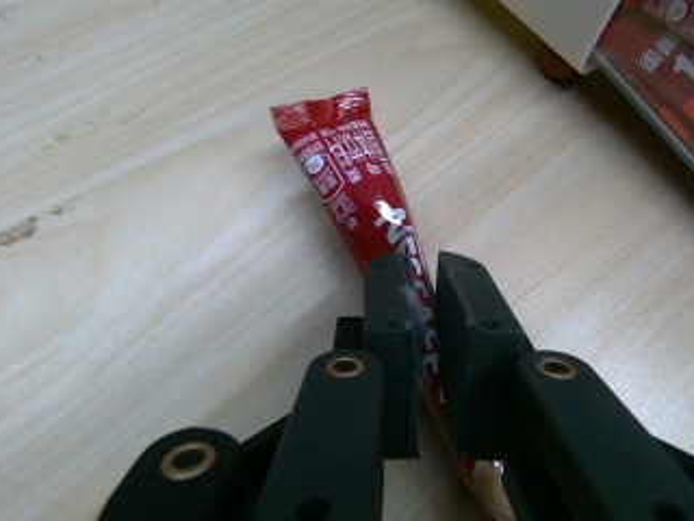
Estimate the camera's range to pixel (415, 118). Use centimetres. About 14.9 centimetres
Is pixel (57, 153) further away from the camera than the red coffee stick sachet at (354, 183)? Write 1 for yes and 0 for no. 1
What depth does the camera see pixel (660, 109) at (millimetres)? About 121 millimetres
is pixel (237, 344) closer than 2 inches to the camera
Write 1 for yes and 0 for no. 0
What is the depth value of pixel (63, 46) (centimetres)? About 15.8 centimetres
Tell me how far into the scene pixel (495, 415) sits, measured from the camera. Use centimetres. About 7.6 centimetres
